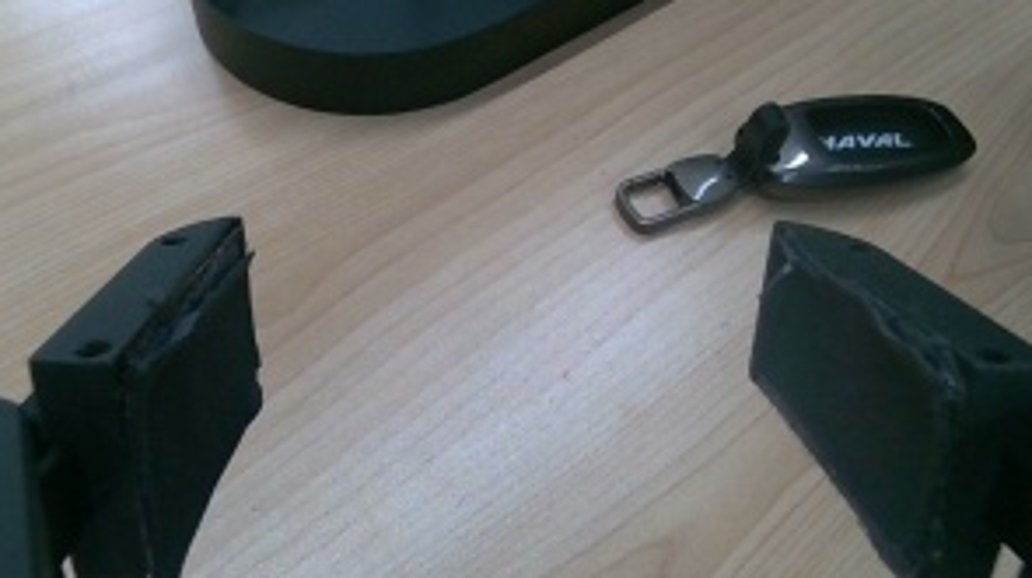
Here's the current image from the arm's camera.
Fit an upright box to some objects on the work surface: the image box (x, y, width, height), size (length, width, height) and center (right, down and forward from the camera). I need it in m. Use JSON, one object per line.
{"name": "black car key fob", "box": [616, 95, 360, 140], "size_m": [0.129, 0.033, 0.026], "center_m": [0.099, -0.046, 0.274]}

